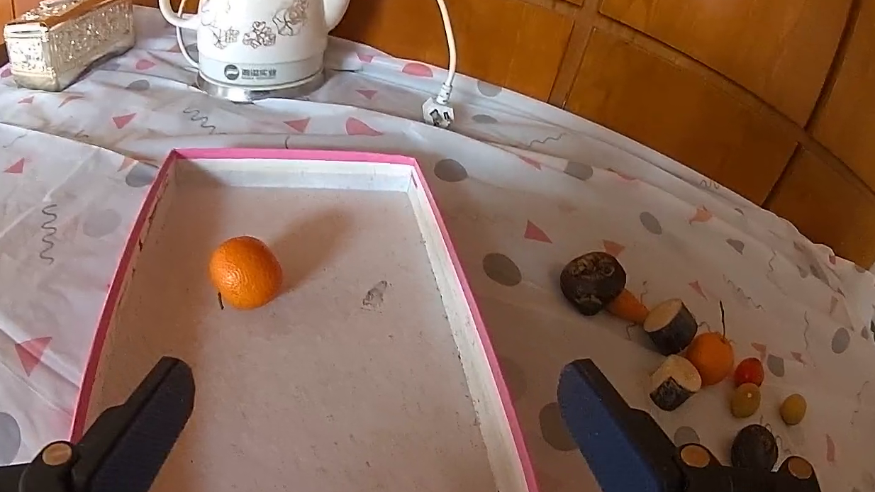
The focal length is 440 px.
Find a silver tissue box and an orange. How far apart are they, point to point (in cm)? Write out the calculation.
Silver tissue box: pixel (68, 37), depth ≈ 39.9 cm
Orange: pixel (245, 272), depth ≈ 20.9 cm
Gap in the image plane ≈ 40.7 cm
Depth gap = 39.9 - 20.9 = 19.0 cm
Distance = √(gap in the image plane² + depth gap²) = √(40.7² + 19.0²) = 44.9 cm
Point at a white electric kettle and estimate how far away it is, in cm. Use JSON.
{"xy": [258, 22], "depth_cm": 38.0}
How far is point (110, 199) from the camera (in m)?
0.28
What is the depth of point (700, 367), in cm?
23.4
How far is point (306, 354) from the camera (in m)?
0.22
